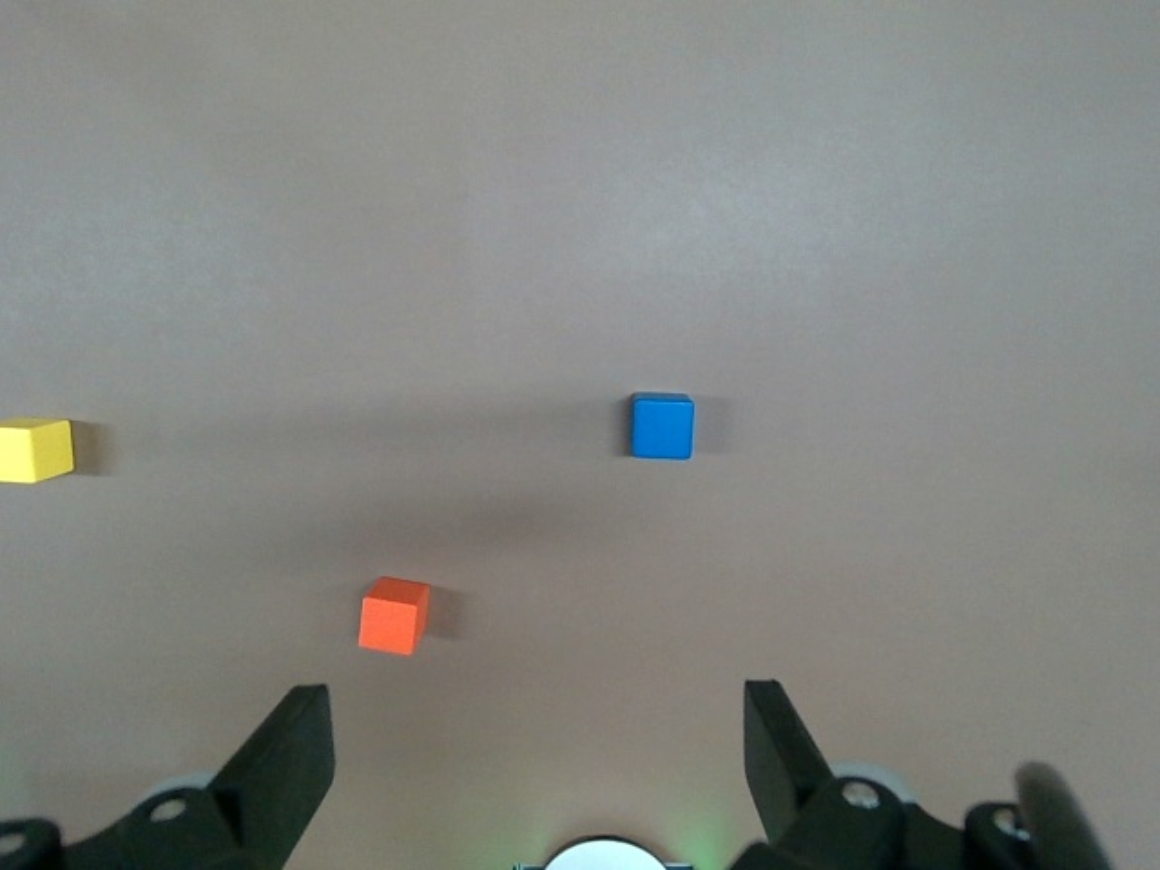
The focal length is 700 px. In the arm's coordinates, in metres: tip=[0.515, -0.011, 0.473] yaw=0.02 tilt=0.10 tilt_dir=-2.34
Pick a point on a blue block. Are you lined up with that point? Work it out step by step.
Blue block: pixel (662, 415)
Going straight down, the gripper lands at: (603, 407)
Gap right in the picture ≈ 0.050 m
Gap up in the picture ≈ -0.001 m
Picture right, in the arm's axes = (cos(yaw), sin(yaw)) = (cos(0.02), sin(0.02)) = (1.000, 0.020)
Picture up, in the arm's axes = (-sin(yaw), cos(yaw)) = (-0.020, 1.000)
Move = gap right · picture right + gap up · picture up = 0.050 · (1.000, 0.020) + (-0.001) · (-0.020, 1.000) = (0.050, 0.000) m
New position = tip + move = (0.515, -0.011) + (0.050, 0.000) = (0.565, -0.011) m
Distance to move = √(0.050² + 0.000²) = 0.050 m
Lined up (within 0.02 m)? 0.050 ≥ 0.02, so no
